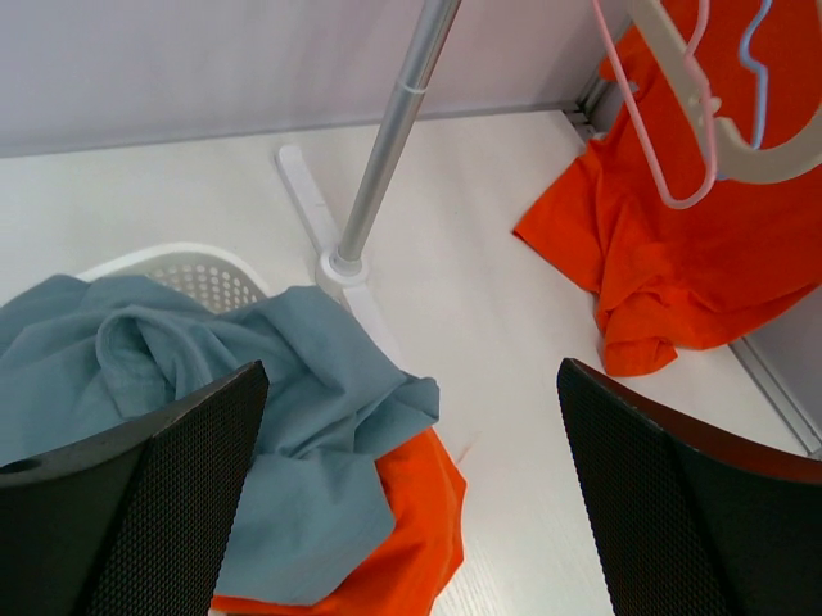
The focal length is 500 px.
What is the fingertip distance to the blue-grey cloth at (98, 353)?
Measured from the fingertips, the blue-grey cloth at (98, 353) is 25.1 centimeters away.
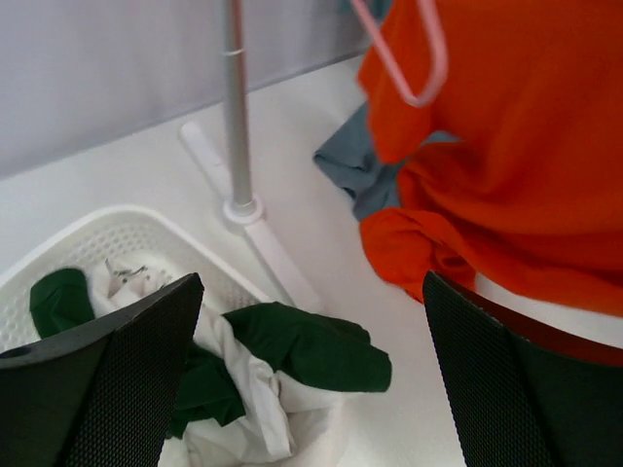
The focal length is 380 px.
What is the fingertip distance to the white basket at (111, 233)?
Measured from the fingertips, the white basket at (111, 233) is 38.1 centimeters away.
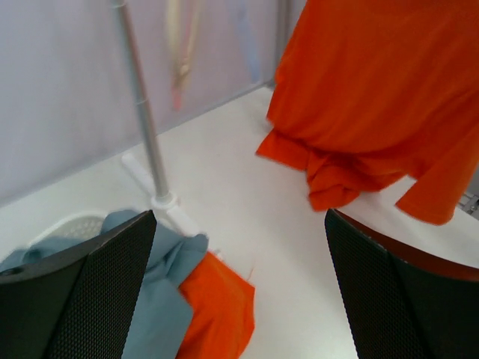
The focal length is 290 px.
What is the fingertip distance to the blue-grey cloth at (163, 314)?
Measured from the fingertips, the blue-grey cloth at (163, 314) is 24.7 centimeters away.
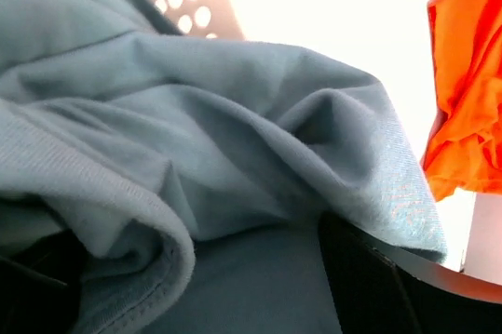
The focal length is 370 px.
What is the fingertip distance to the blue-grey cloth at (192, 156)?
Measured from the fingertips, the blue-grey cloth at (192, 156) is 4.1 centimeters away.
